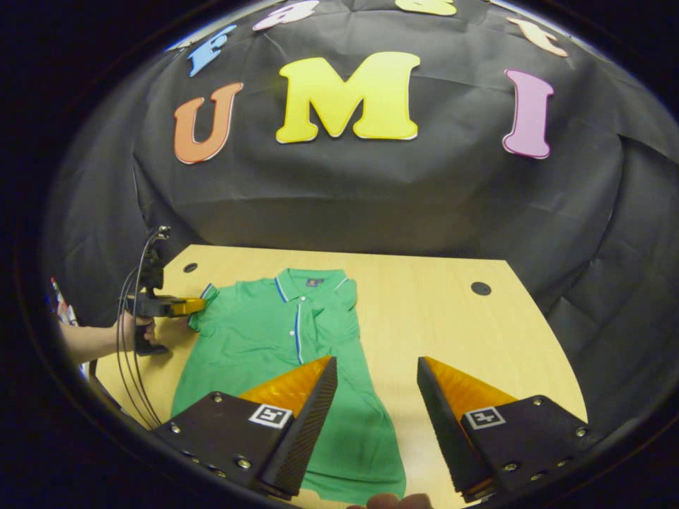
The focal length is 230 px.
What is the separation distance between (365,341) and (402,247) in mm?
348

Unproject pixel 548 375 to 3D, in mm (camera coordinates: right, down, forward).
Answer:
(364, 254, 214)

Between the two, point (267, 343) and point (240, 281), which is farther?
point (240, 281)

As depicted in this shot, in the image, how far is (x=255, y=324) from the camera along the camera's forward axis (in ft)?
1.379

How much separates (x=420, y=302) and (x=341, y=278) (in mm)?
199

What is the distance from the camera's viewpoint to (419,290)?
493mm

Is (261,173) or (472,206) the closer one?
(472,206)

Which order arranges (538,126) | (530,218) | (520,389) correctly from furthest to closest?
(530,218)
(538,126)
(520,389)

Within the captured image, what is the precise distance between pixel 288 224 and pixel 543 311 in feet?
3.349

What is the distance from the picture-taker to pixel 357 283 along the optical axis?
537 mm

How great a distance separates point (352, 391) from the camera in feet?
0.937

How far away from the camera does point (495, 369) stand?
270 millimetres

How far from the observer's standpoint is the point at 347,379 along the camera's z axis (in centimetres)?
30.4

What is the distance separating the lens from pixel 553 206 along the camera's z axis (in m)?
0.413

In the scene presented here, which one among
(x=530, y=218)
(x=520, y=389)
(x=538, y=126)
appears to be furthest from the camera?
(x=530, y=218)

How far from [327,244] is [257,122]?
1.530 ft

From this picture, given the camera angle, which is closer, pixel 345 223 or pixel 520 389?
pixel 520 389

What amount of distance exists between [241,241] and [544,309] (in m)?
1.189

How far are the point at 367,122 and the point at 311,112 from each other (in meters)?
0.148

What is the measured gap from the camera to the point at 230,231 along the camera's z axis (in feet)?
2.305

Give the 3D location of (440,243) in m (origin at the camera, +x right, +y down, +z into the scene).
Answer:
(0.283, -0.037, 0.593)

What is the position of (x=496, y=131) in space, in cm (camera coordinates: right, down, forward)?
(35.3, -34.7, 36.5)

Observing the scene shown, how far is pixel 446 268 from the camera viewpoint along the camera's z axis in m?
0.558
